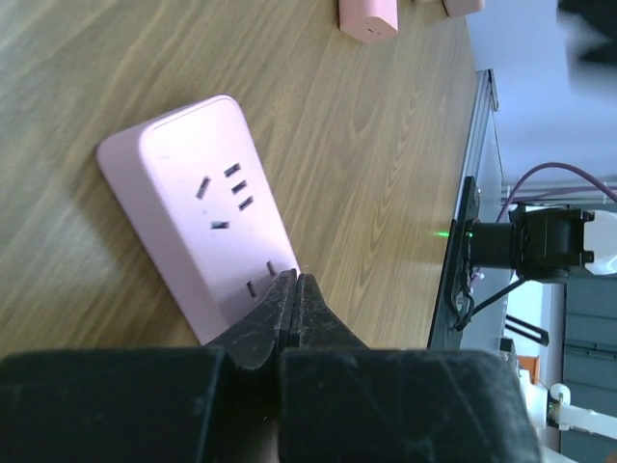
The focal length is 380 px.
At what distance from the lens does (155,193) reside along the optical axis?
105 millimetres

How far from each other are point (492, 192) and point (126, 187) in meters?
0.735

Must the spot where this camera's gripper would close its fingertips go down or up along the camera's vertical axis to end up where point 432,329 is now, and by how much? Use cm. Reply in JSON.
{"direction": "down", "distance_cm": 8.9}

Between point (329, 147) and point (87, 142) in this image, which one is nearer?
point (87, 142)

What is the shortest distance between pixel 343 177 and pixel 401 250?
12.1 centimetres

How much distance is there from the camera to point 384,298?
0.307 metres

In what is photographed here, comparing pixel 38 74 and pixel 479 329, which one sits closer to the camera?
pixel 38 74

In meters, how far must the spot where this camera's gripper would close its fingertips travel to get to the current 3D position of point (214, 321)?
0.036

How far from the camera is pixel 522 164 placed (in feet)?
2.619

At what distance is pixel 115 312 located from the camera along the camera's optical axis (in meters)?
0.122

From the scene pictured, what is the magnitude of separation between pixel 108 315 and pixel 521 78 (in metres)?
0.708

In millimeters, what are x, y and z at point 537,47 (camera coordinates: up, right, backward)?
(286, 342, -563)

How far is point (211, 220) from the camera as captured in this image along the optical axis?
12.0 centimetres

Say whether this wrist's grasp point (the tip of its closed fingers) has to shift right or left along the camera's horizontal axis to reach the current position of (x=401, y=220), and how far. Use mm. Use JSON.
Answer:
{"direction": "right", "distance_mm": 86}

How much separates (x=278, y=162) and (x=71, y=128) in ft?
0.316

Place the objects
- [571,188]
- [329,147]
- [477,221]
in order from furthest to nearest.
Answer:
[571,188] > [477,221] > [329,147]

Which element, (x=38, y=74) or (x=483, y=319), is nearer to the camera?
(x=38, y=74)

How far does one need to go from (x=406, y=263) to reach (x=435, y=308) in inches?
4.74

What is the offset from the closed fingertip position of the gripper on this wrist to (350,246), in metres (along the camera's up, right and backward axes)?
(0.010, 0.032, -0.107)

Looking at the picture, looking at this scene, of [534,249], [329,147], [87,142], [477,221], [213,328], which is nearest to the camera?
[87,142]

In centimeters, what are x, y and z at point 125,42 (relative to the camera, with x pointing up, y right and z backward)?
(6.4, -6.1, -12.2)

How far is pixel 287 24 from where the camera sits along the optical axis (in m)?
0.192

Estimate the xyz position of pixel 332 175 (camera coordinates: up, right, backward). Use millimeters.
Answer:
(38, 13, -234)

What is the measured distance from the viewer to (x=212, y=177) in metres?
0.120

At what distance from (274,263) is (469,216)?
1.474 ft

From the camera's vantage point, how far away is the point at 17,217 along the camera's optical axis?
99 millimetres

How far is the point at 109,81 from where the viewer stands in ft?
0.388
